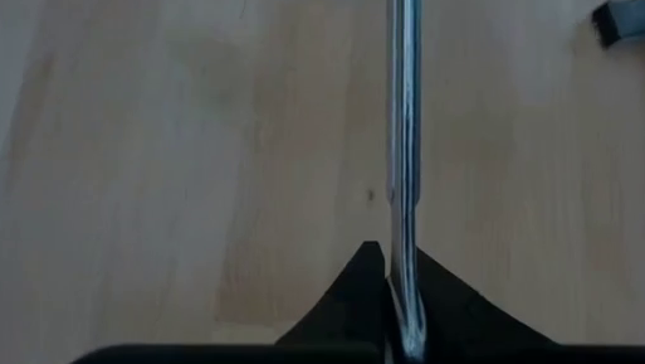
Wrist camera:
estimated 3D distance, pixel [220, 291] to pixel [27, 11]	13.5 cm
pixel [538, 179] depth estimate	19.7 cm
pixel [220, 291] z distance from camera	15.9 cm
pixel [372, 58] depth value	19.4 cm
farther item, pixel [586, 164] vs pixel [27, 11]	pixel [586, 164]
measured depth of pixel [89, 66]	16.9 cm
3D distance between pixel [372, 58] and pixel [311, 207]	7.8 cm
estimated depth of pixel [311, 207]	17.3 cm
